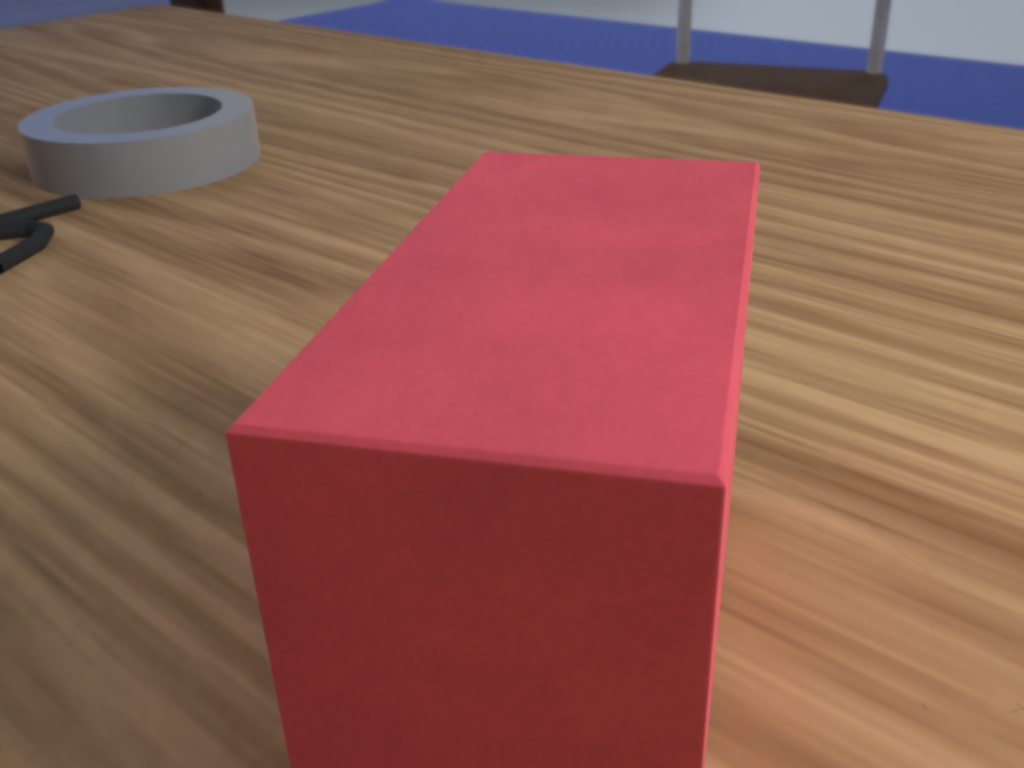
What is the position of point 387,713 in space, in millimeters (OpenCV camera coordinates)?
(-16, 42, 130)

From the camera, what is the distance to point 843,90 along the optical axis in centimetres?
185.5

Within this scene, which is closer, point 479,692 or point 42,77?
point 479,692

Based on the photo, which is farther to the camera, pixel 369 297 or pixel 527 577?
pixel 369 297

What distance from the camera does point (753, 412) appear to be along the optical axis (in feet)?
0.87

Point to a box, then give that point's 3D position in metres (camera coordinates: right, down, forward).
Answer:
(511, 476), at (0.000, 0.010, 0.107)

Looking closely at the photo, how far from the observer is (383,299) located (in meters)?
0.14

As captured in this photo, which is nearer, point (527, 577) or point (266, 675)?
point (527, 577)

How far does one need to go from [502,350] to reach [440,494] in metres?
0.02

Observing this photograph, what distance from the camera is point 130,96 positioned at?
19.86 inches

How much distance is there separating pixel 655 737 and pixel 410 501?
41mm

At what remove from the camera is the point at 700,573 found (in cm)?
10.8

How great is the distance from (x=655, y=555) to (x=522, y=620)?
0.74 inches

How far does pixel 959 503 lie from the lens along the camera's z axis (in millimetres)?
228

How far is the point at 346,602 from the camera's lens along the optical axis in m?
0.12

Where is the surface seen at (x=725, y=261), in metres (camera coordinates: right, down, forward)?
(0.032, -0.018, 0.151)

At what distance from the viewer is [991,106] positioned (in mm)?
3506
